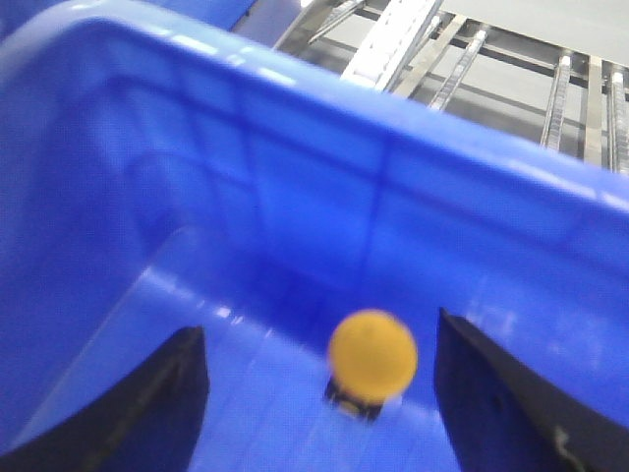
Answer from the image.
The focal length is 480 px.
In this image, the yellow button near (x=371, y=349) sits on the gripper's right.
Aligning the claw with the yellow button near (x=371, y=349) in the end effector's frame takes 0.9 in to the right and 2.1 in down.
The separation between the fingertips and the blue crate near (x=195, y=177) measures 6.8 in.
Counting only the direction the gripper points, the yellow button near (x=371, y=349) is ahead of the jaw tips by 3.2 in.
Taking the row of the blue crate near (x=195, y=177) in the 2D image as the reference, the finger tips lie below it.
